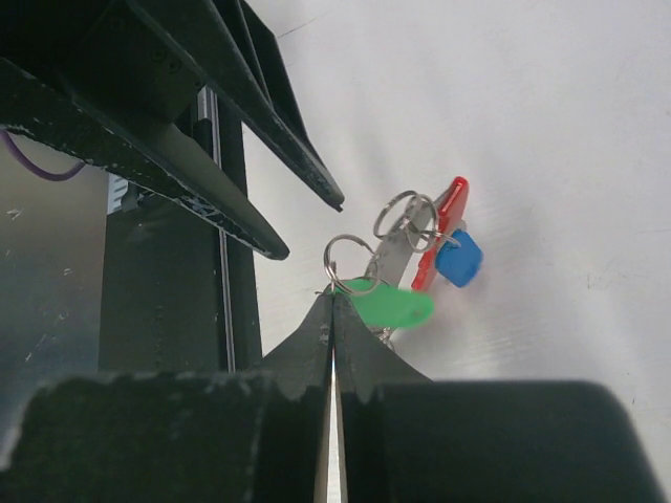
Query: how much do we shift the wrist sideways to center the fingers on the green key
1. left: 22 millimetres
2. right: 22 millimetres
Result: 2. right: 22 millimetres
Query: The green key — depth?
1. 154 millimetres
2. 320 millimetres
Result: 1. 154 millimetres
